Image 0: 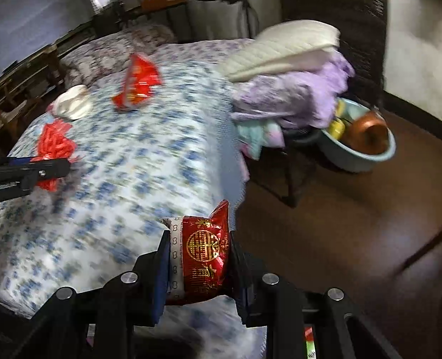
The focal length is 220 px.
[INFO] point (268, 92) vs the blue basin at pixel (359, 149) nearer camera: point (268, 92)
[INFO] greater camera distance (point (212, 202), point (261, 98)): point (261, 98)
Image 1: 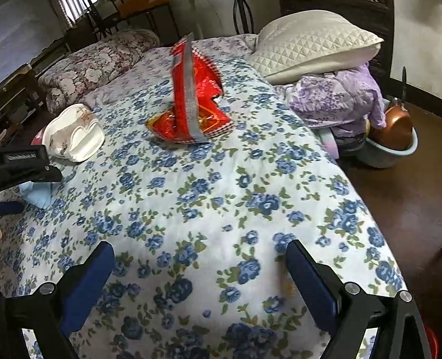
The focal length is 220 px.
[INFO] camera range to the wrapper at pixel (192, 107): 6.8 inches
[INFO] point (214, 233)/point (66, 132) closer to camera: point (214, 233)
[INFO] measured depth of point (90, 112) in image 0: 14.3 inches
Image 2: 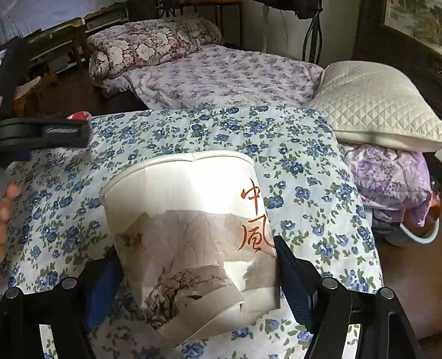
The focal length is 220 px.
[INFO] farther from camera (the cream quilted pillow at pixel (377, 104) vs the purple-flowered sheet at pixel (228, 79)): the purple-flowered sheet
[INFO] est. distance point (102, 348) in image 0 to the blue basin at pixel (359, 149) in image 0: 34.8 inches
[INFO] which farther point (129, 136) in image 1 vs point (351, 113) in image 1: point (351, 113) in image 1
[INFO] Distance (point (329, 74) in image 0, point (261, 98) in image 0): 10.1 inches
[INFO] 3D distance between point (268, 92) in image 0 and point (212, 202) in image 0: 14.8 inches
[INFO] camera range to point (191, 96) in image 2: 25.5 inches
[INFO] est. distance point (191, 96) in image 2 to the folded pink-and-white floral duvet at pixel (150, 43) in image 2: 25.6 inches
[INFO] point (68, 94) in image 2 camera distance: 65.6 inches
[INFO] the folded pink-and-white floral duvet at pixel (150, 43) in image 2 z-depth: 38.7 inches
